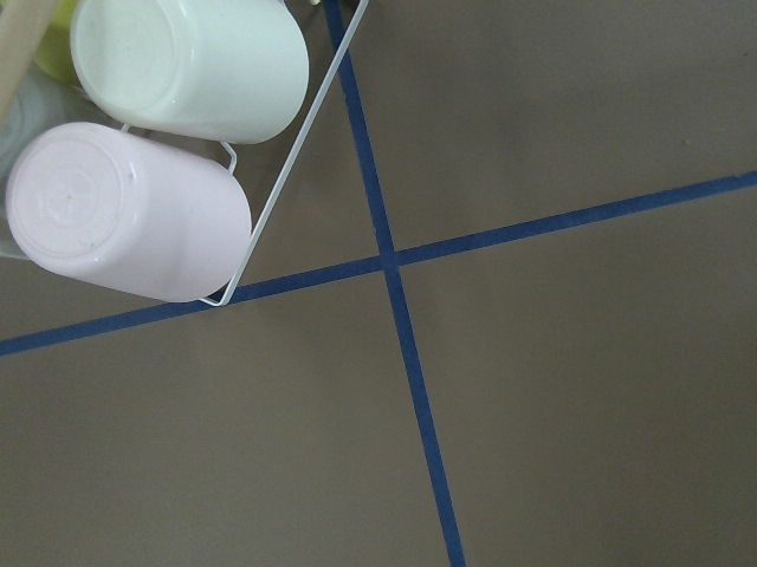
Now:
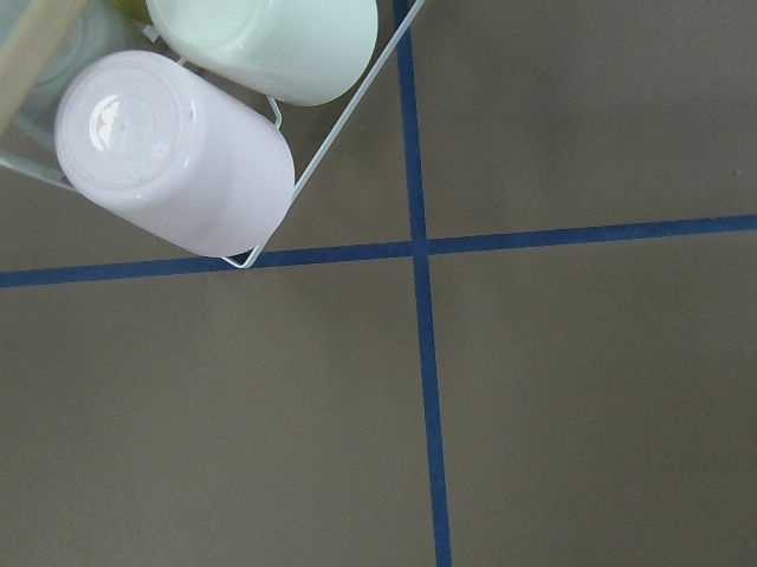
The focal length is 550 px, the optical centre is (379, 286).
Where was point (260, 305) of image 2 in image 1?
[243, 338]
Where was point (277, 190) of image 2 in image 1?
[234, 229]
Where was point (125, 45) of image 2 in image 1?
[65, 118]
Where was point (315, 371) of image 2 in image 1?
[305, 395]
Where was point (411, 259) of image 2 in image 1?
[382, 272]
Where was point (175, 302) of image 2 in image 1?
[160, 348]
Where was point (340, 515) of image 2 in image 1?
[349, 532]
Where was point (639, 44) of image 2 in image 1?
[572, 32]
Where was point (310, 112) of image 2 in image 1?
[263, 147]
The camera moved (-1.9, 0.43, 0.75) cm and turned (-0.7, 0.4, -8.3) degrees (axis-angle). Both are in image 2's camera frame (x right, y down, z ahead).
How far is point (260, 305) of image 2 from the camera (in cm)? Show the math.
Same point in image 1: (243, 338)
Lens distortion: small
Without the rotation = (243, 338) rotated by (0.7, -0.4, 8.3) degrees = (233, 311)
Shift in x = 233 - 260 = -27 px
Pixels from centre = 233 - 379 = -146 px
Depth = (focal length · move right - pixels from centre · move ahead) / shift = (550 · (-1.9) - (-146) · 0.75) / (-27) = (-1045 - (-109.5)) / (-27) = -935.5 / (-27) = 34.6 cm
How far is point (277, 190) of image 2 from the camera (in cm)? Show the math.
Same point in image 1: (234, 229)
Lens distortion: small
Without the rotation = (234, 229) rotated by (0.7, -0.4, 8.3) degrees = (240, 201)
Shift in x = 240 - 277 = -37 px
Pixels from centre = 240 - 379 = -139 px
Depth = (focal length · move right - pixels from centre · move ahead) / shift = (550 · (-1.9) - (-139) · 0.75) / (-37) = (-1045 - (-104.25)) / (-37) = -940.75 / (-37) = 25.4 cm
